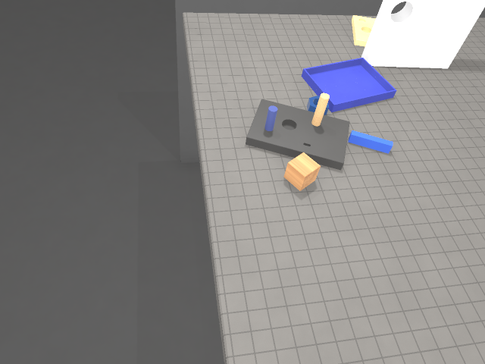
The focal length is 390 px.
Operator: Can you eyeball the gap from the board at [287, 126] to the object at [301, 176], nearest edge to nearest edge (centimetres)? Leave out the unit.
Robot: 1.6
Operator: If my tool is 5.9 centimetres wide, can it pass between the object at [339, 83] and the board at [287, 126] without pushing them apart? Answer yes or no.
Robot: no
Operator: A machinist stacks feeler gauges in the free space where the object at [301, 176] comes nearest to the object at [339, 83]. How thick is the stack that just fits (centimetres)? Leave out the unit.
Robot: 14.6
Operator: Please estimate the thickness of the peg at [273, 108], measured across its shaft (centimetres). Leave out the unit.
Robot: 1.3
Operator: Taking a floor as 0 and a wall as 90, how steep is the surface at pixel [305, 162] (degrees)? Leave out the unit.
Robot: 0
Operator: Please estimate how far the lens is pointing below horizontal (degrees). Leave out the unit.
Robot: 51
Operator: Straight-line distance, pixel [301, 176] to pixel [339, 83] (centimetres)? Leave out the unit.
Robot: 27.4
